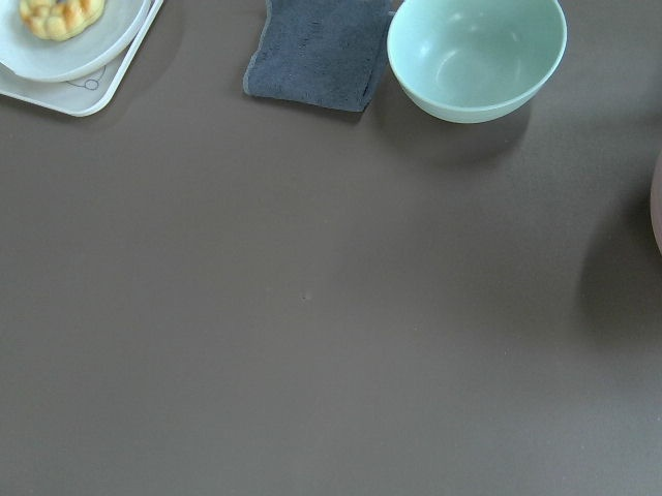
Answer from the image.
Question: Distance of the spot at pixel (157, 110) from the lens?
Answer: 48.4 cm

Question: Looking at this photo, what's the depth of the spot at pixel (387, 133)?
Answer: 42.4 cm

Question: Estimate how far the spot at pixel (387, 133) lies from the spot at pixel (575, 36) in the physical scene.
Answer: 18.2 cm

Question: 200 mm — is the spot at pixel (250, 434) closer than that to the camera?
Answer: No

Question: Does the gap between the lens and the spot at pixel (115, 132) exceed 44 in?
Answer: No

